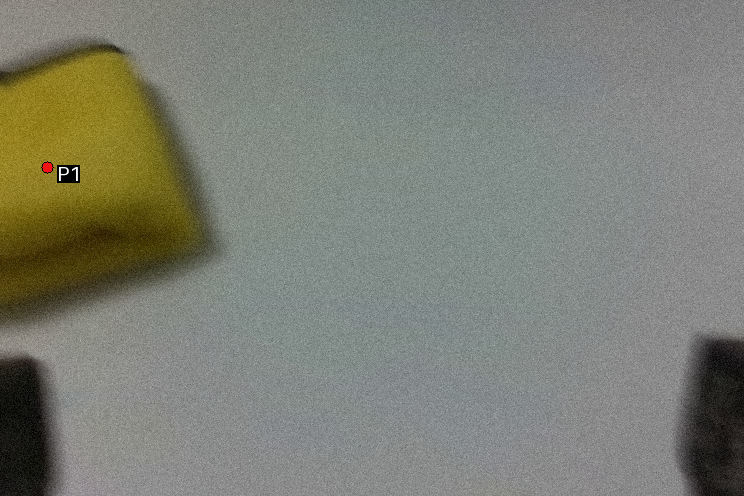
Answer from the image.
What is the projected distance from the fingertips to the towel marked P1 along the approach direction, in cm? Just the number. 30.8
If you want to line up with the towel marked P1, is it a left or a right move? left
